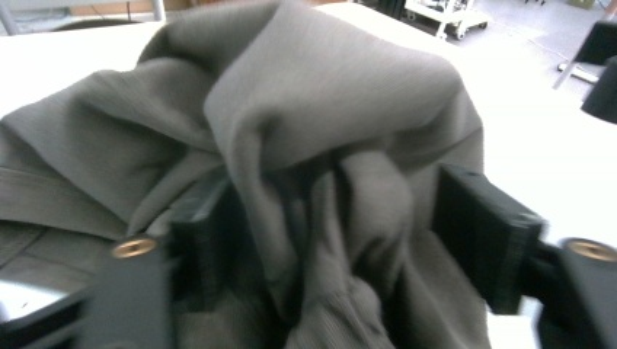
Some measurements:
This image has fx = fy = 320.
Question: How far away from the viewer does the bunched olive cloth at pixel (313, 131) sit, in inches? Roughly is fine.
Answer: roughly 3 inches

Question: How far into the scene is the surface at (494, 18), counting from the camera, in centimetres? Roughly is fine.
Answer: roughly 308 centimetres

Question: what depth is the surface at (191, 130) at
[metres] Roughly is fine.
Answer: roughly 0.09 metres

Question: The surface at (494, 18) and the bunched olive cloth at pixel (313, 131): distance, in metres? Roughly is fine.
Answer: roughly 3.83 metres

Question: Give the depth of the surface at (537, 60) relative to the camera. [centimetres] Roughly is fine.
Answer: roughly 235 centimetres

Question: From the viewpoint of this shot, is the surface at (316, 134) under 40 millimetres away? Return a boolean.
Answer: false

